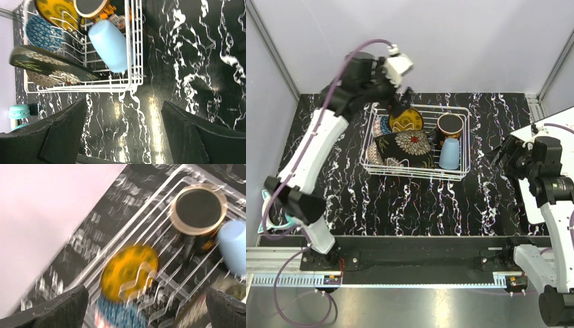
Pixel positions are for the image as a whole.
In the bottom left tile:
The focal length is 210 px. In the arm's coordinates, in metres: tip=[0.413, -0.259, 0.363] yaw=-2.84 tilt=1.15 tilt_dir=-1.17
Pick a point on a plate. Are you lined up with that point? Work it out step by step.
Plate: pixel (129, 273)
Spot straight below the gripper: (180, 312)
Gap right in the picture ~ -0.103 m
Gap up in the picture ~ 0.079 m
Picture right, in the arm's axes = (cos(yaw), sin(yaw)) = (cos(-2.84), sin(-2.84)) = (-0.955, -0.297)
Picture up, in the arm's axes = (-sin(yaw), cos(yaw)) = (0.297, -0.955)
Move = gap right * picture right + gap up * picture up = -0.103 * (-0.955, -0.297) + 0.079 * (0.297, -0.955) = (0.122, -0.045) m
New position = tip + move = (0.413, -0.259) + (0.122, -0.045) = (0.535, -0.304) m
Length of the move = sqrt(0.122**2 + (-0.045)**2) = 0.130 m
Lined up (within 0.02 m)? 0.130 >= 0.02, so no
